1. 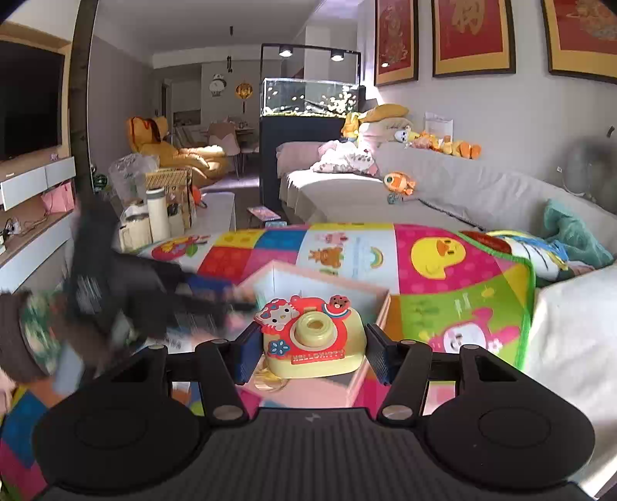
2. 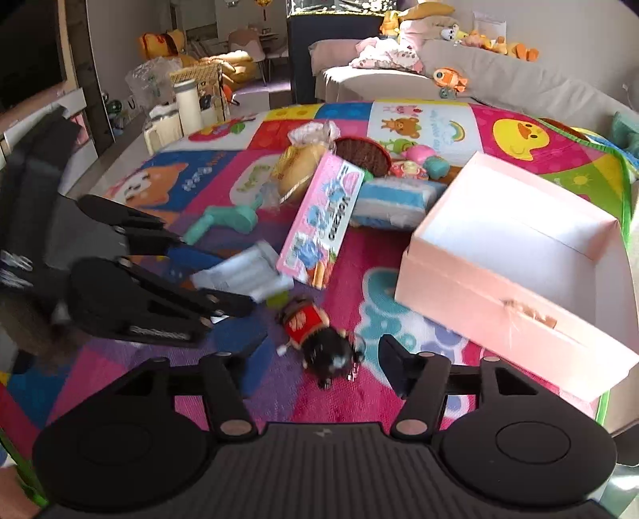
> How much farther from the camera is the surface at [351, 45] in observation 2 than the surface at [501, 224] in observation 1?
77.9 cm
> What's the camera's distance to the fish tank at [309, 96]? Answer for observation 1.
232.1 cm
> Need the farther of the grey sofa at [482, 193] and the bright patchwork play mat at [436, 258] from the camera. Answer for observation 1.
The grey sofa
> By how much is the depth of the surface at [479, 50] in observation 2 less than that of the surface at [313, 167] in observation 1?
95.8 cm
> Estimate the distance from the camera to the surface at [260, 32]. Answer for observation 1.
363.7 cm
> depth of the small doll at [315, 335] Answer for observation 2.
18.0 cm
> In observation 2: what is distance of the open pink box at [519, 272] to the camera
25.0 cm
